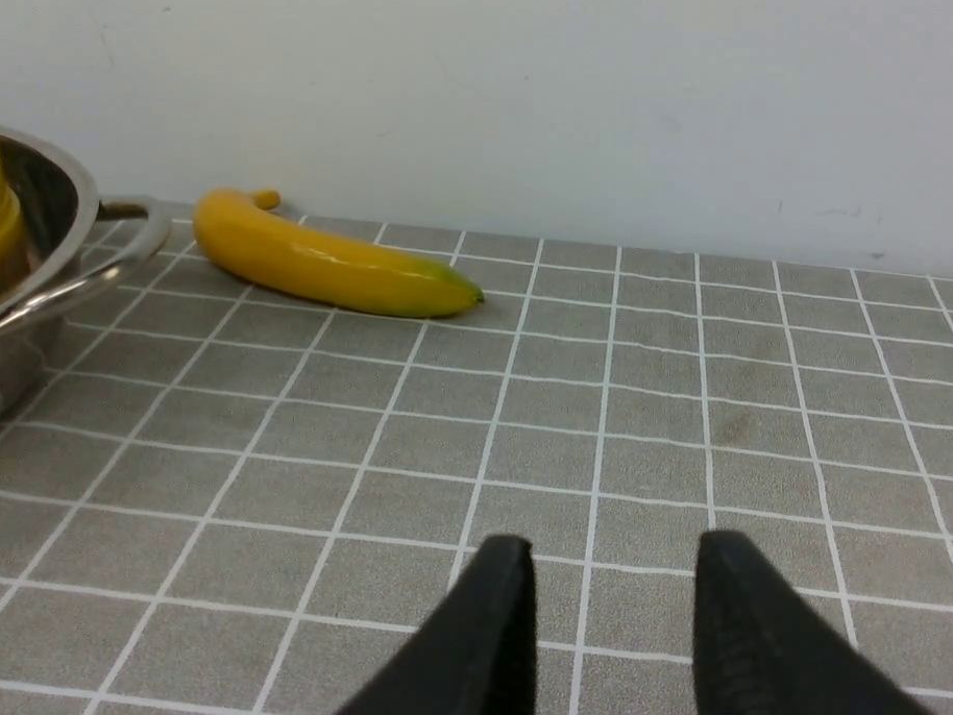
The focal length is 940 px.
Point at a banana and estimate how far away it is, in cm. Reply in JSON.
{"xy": [337, 270], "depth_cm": 48.8}
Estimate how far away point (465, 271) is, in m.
0.552
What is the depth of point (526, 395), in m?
0.449
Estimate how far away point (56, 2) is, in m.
0.538
